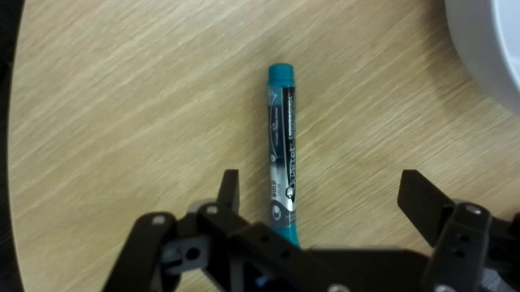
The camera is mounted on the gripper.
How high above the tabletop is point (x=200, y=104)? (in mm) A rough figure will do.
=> 0 millimeters
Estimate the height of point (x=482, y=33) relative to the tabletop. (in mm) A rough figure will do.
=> 31 millimeters
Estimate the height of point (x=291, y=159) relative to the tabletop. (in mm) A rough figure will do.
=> 17 millimeters
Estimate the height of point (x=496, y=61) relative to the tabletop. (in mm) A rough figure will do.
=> 36 millimeters
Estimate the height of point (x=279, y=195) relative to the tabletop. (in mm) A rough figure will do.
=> 19 millimeters
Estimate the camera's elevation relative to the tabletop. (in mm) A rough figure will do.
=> 171 millimeters
